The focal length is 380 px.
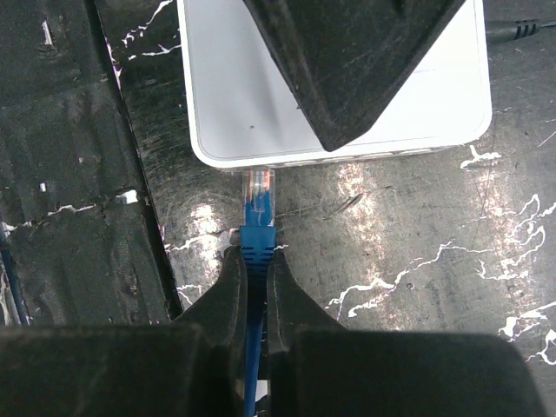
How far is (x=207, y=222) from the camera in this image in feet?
0.50

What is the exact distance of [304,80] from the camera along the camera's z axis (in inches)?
2.84

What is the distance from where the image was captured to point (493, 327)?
6.05 inches

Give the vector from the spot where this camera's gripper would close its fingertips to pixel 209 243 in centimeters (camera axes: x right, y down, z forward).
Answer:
(-1.4, -0.5, 0.4)

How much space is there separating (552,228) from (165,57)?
17.0cm

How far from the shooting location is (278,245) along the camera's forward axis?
153 millimetres

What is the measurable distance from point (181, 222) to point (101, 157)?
44mm

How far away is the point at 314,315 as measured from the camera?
0.09 meters

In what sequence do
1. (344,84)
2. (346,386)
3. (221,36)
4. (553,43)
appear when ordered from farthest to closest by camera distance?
(553,43)
(221,36)
(344,84)
(346,386)

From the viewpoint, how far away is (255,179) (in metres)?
0.14

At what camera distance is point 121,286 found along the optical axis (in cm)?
15.5

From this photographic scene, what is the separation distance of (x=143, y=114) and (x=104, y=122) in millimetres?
18

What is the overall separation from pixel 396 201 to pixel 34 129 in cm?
15.3

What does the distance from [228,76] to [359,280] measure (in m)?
0.09

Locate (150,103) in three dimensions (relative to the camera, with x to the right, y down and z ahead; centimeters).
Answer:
(-5.2, -4.2, 15.1)

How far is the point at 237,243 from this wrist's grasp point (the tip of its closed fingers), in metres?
0.006

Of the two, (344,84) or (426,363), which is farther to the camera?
(344,84)

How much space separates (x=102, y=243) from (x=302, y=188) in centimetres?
8.6

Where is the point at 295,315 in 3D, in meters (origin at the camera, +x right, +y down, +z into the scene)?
(0.004, 0.024, 0.085)

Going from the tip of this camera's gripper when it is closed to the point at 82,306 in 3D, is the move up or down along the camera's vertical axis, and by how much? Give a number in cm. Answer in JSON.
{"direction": "down", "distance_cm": 2.2}

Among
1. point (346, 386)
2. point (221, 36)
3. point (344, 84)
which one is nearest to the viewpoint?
point (346, 386)

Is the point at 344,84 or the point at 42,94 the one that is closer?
the point at 344,84

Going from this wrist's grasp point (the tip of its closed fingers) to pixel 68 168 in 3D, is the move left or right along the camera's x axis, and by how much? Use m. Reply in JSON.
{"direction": "left", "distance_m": 0.075}

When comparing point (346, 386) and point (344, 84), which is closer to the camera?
point (346, 386)

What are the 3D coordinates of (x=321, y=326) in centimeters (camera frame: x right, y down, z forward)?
(0.9, 2.5, 7.9)

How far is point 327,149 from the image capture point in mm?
92

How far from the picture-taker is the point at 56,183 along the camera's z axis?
154 mm
